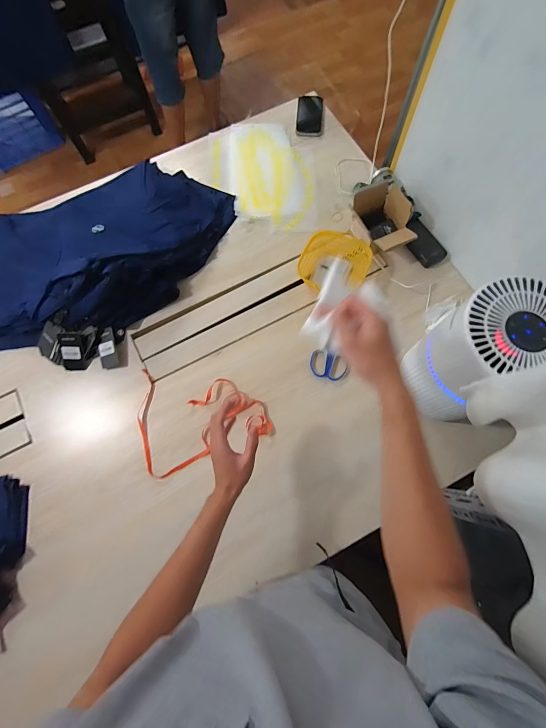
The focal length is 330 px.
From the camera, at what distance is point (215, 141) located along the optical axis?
1018 mm

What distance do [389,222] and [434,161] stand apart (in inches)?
6.24

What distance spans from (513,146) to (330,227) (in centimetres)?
42.9

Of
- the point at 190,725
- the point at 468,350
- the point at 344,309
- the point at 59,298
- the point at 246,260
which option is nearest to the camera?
the point at 190,725

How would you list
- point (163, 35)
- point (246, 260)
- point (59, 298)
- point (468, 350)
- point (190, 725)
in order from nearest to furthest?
point (190, 725) → point (468, 350) → point (59, 298) → point (246, 260) → point (163, 35)

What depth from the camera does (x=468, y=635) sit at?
10.32 inches

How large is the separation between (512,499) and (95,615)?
2.543ft

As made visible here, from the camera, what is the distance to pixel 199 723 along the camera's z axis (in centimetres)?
25.4

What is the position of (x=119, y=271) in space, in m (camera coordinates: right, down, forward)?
(-0.345, -0.208, 0.738)

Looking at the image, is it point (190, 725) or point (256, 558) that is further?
point (256, 558)

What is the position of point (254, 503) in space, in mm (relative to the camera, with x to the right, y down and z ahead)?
(-42, 306, 720)

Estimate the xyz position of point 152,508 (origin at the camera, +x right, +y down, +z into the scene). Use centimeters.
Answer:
(-26.7, 32.1, 72.5)

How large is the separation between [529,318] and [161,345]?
760mm

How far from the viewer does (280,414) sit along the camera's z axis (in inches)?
30.82

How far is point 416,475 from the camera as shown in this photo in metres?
0.382

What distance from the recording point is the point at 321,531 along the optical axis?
2.286ft

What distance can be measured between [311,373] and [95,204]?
0.746 metres

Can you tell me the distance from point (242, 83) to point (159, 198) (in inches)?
80.55

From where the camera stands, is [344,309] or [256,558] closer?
[344,309]

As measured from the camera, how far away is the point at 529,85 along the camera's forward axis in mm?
540

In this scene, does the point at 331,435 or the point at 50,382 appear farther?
the point at 50,382

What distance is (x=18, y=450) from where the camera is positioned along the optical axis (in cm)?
76.6

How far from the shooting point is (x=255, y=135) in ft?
3.321
